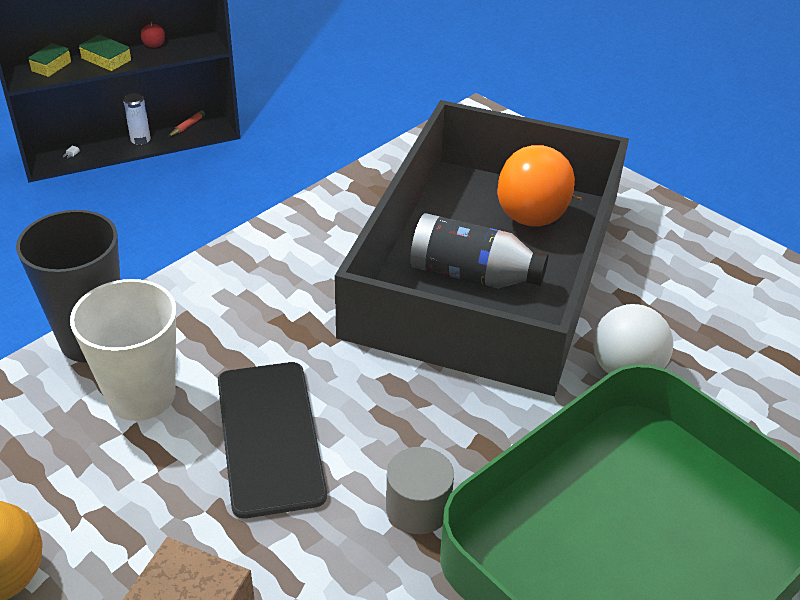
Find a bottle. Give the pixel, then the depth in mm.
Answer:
(474, 253), 923 mm

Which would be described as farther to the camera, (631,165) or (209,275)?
(631,165)

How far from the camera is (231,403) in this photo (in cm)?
83.3

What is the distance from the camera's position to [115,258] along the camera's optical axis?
2.700ft

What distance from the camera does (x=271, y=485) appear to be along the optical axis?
0.77m

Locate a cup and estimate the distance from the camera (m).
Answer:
(67, 250), 0.863 m

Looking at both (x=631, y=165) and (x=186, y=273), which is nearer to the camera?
(x=186, y=273)

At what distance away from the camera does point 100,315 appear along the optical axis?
2.672 ft

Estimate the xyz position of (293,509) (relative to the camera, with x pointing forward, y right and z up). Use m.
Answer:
(0.763, -0.080, -0.158)

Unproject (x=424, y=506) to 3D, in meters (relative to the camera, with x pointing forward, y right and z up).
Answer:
(0.730, 0.018, -0.149)

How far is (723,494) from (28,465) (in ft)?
1.78

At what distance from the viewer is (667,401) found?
0.83 metres

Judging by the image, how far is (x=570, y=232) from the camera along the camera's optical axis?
1.02 metres

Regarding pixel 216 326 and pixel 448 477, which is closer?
pixel 448 477

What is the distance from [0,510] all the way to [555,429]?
0.41 metres

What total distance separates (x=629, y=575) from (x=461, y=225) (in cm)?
35.7

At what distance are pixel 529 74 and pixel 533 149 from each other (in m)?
2.20

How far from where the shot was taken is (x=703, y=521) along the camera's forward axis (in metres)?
0.77

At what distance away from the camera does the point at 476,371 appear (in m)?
0.87
